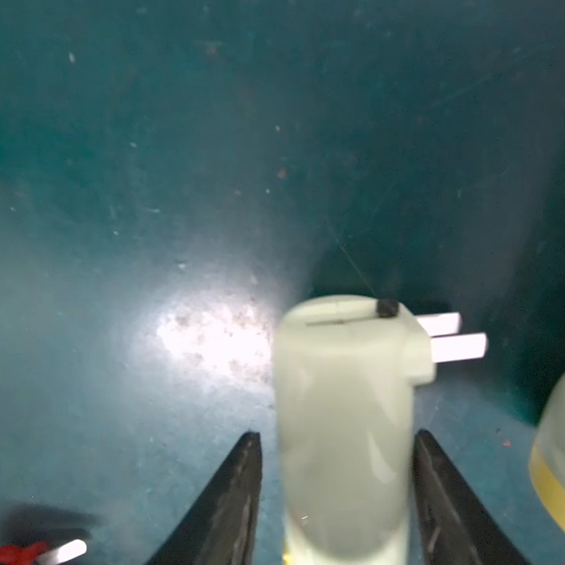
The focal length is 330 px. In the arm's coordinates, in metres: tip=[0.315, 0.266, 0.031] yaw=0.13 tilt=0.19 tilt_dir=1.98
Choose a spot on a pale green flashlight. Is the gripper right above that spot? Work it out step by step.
Pale green flashlight: pixel (338, 409)
Spot straight below the gripper: (328, 453)
Offset right in the image: about 0.003 m
Offset up in the image: about 0.022 m
Image right, in the arm's axes = (cos(yaw), sin(yaw)) = (cos(0.13), sin(0.13)) = (0.992, 0.130)
Image up, in the arm's axes = (-sin(yaw), cos(yaw)) = (-0.130, 0.992)
Move = offset right * image right + offset up * image up = 0.003 * (0.992, 0.130) + 0.022 * (-0.130, 0.992) = (0.000, 0.022) m
Target = tip + move = (0.315, 0.266) + (0.000, 0.022) = (0.315, 0.288) m
Distance to move = sqrt(0.000^2 + 0.022^2) = 0.022 m
Lined up (within 0.02 m)? 0.022 >= 0.02, so no
